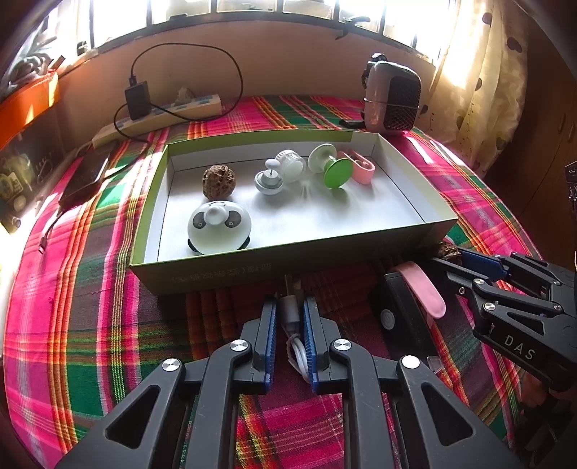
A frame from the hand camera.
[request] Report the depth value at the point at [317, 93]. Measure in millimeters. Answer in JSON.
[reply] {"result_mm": 460}
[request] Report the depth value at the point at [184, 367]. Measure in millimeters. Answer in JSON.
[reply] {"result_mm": 64}
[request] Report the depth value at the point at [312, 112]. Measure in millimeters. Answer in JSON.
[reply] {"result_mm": 365}
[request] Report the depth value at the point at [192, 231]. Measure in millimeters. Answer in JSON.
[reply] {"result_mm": 142}
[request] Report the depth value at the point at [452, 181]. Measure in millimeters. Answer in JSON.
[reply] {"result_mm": 260}
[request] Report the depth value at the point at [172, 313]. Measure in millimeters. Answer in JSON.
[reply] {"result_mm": 121}
